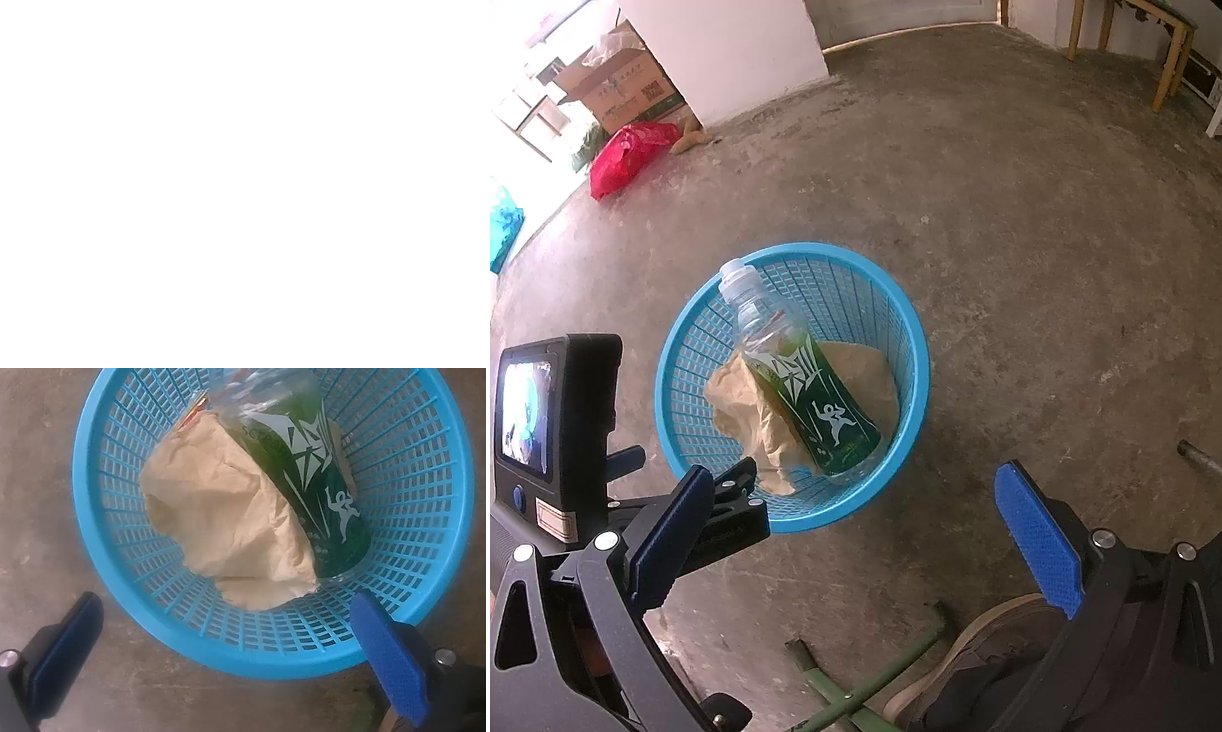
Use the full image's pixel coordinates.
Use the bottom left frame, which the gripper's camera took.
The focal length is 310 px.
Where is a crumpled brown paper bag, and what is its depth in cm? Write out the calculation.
Pixel: (225, 511)
Edges: (160, 441), (292, 598)
Size in pixels = √((292 − 160)² + (598 − 441)²) = 205 px
Physical size ≈ 14.6 cm
Distance = focal length × physical size ÷ size in pixels = 310 × 14.6 ÷ 205 = 22.1 cm
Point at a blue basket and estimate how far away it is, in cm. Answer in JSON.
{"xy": [447, 471], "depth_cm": 17.5}
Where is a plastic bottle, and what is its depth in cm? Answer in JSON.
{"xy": [290, 440], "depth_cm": 17.9}
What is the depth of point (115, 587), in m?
0.156
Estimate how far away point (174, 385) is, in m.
0.213
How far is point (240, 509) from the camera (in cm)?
20.1
